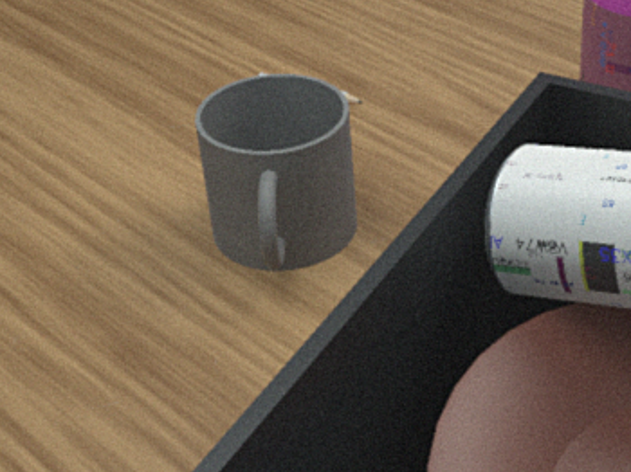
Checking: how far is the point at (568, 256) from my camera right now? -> about 53.5cm
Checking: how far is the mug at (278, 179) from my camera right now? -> about 75.5cm
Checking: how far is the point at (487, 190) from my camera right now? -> about 58.2cm
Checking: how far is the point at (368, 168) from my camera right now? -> about 87.7cm
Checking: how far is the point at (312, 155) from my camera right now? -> about 75.3cm
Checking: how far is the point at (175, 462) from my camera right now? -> about 67.4cm
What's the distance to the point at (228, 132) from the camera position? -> about 82.3cm
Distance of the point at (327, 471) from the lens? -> about 50.8cm
